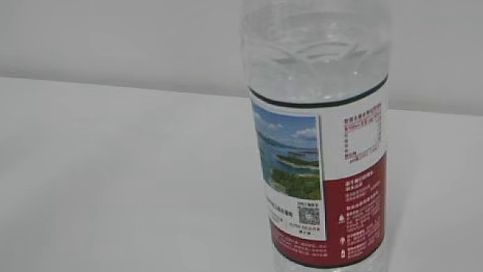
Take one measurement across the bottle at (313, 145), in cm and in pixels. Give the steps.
True size ≈ 5.8 cm
Opposite edges: (259, 145), (385, 145)
Size in the image = 385 - 259 = 126 px
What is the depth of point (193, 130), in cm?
47.4
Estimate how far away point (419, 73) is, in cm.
45.1
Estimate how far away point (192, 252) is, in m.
0.334
